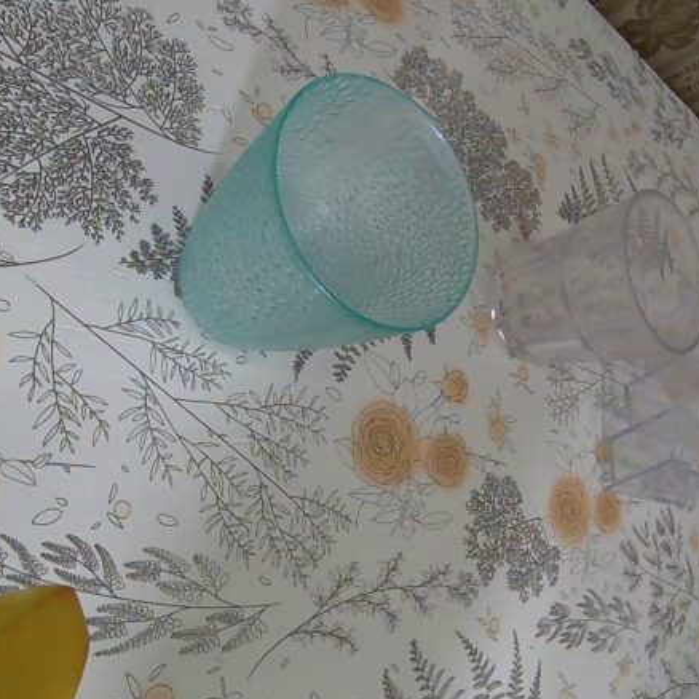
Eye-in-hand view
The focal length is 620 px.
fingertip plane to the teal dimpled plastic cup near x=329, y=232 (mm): 180
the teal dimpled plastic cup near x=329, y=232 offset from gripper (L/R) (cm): left: 2.3
